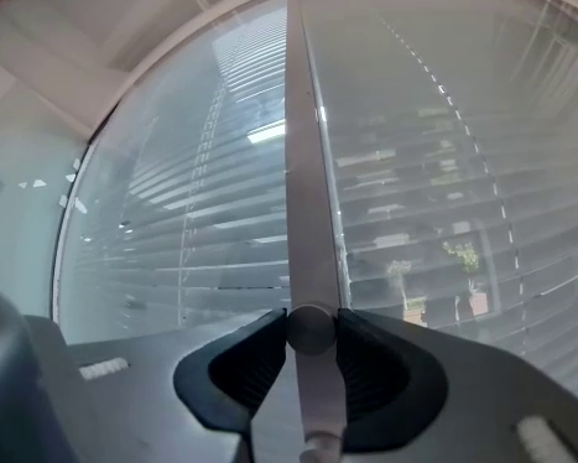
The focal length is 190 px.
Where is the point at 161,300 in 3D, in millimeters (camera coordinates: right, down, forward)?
(-168, 91, 220)

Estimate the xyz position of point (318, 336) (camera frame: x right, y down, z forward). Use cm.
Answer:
(1.6, 6.1, 10.1)

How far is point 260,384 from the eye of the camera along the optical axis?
0.081 metres

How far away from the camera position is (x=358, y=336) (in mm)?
79

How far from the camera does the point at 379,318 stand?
0.080 meters

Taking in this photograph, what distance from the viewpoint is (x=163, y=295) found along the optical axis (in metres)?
0.219

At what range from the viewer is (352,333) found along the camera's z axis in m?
0.085

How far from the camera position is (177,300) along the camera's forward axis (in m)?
0.207

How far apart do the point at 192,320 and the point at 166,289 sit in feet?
0.194

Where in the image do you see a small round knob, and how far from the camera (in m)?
(310, 331), 0.103 m

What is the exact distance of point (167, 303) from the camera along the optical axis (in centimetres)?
21.3

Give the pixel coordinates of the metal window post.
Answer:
[305, 156]

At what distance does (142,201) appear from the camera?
0.296 meters

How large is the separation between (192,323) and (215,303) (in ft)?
0.142

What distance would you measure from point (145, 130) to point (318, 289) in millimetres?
574

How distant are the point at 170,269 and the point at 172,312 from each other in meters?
0.054
